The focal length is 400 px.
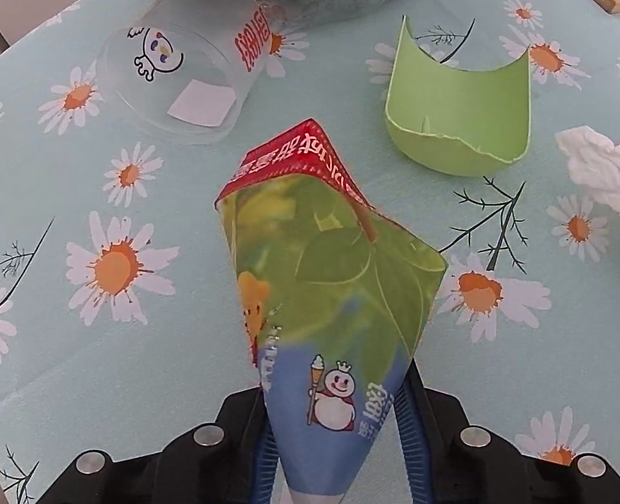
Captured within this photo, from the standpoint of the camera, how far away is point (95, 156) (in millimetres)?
207

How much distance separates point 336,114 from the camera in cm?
20.6

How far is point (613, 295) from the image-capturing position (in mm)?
169

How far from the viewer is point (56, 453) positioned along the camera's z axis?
155 mm

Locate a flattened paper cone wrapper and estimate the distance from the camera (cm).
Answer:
(320, 283), 9.3 cm

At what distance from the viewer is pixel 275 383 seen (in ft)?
0.27

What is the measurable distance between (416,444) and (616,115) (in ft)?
0.88

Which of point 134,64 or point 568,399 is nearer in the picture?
point 568,399

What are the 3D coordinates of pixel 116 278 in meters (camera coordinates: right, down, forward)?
(-0.097, 0.013, 0.183)

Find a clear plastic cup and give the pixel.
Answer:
(184, 63)

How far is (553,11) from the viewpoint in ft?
0.79

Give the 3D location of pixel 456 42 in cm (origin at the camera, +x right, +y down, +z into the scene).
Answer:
(9.4, -13.9, 22.5)

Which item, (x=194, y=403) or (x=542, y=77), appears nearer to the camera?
(x=194, y=403)

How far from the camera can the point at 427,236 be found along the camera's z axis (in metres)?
0.18

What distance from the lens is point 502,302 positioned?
17.1 cm

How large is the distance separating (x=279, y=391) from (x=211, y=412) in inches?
3.86

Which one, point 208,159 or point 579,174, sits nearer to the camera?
point 579,174

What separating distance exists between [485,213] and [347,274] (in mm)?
122

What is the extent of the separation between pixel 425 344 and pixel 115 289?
0.15 m
